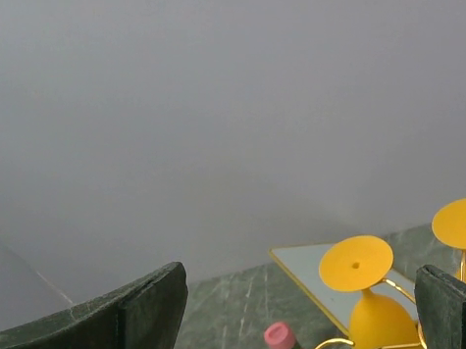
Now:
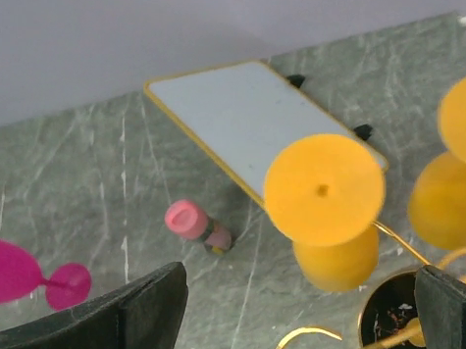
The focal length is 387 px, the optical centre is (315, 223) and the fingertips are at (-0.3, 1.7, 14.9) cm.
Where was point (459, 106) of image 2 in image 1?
[446, 217]
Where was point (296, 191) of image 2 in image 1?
[340, 265]
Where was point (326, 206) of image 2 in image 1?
[357, 273]
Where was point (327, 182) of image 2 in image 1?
[359, 261]
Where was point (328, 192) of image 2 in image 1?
[359, 266]
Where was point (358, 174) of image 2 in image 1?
[379, 255]
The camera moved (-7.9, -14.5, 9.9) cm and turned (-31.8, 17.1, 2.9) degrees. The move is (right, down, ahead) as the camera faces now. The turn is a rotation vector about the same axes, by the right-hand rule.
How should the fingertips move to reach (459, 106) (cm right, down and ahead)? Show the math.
In image 1: (446, 217)
Lens distortion: small
Corrected for the turn = (446, 217) rotated by (31.8, -17.1, -2.9) degrees = (329, -24)
Disparity in x = 329 - 459 = -130 px
Pixels from centre = 329 - 315 = 14 px
Depth = (focal length × move right - pixels from centre × move ahead) / disparity = (387 × (-7.9) - 14 × 9.9) / (-130) = (-3057.3 - 138.6) / (-130) = -3195.9 / (-130) = 24.6 cm
Right of the camera = (x - centre x) × depth / focal length = (459 - 315) × 24.6 / 387 = 9.2 cm
Down from the camera = (y - centre y) × depth / focal length = (106 - 223) × 24.6 / 387 = -7.4 cm
Offset = (right, down, depth) - fingertips = (9.2, -7.4, 24.6) - (-0.3, 1.7, 14.9) = (9.5, -9.1, 9.7) cm
Would closing now pinch that exact spot? no
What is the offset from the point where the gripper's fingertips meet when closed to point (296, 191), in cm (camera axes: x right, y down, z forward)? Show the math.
In image 1: (340, 265)
Lens distortion: small
Corrected for the turn = (340, 265) rotated by (31.8, -17.1, -2.9) degrees = (212, 35)
Disparity in y = 35 - 191 = -156 px
Pixels from centre = 35 - 223 = -188 px
Depth = (focal length × move down - pixels from centre × move ahead) / disparity = (387 × (-14.5) - (-188) × 9.9) / (-156) = (-5611.5 - (-1861.2)) / (-156) = -3750.3 / (-156) = 24.0 cm
Right of the camera = (x - centre x) × depth / focal length = (296 - 315) × 24.0 / 387 = -1.2 cm
Down from the camera = (y - centre y) × depth / focal length = (191 - 223) × 24.0 / 387 = -2.0 cm
Offset = (right, down, depth) - fingertips = (-1.2, -2.0, 24.0) - (-0.3, 1.7, 14.9) = (-0.9, -3.7, 9.1) cm
Would closing now pinch that exact spot? no
